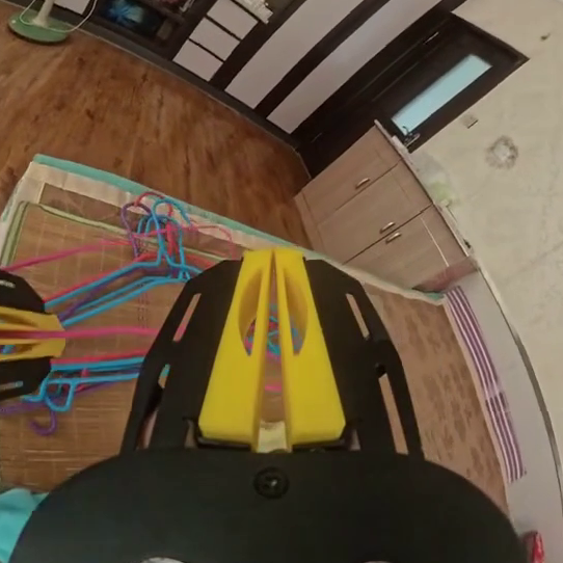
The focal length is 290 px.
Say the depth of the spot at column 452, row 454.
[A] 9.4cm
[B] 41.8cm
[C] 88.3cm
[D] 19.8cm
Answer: [C]
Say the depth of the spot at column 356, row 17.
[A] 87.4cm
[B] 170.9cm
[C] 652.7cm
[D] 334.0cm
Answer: [B]
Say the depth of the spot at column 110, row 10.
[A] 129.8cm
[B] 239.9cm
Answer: [A]
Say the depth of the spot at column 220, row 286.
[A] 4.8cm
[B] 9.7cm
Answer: [B]
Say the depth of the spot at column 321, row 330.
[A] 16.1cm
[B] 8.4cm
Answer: [B]
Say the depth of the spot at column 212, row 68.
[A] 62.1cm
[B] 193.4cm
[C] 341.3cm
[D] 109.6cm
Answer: [B]
